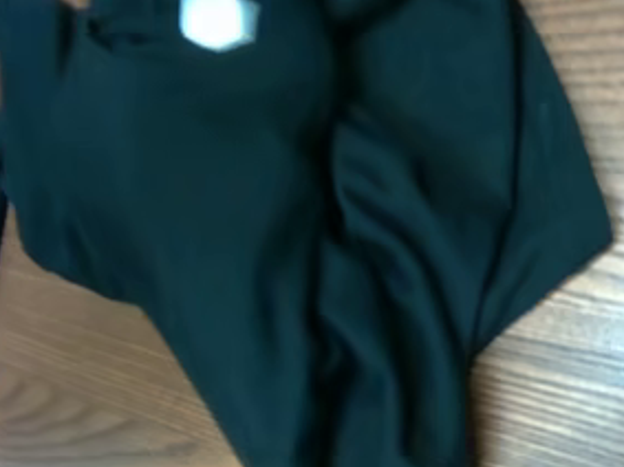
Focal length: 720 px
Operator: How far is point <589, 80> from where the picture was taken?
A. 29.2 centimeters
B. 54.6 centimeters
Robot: A.
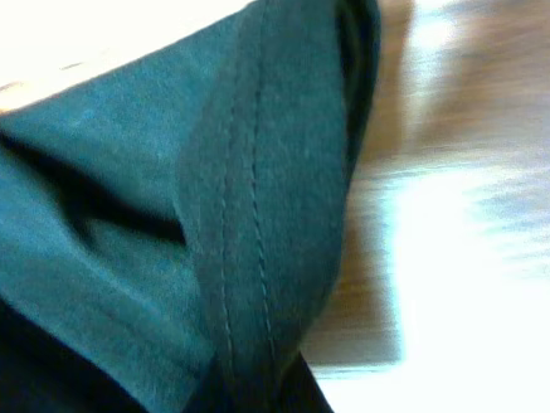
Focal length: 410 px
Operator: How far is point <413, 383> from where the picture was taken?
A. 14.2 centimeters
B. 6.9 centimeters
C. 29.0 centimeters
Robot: A.
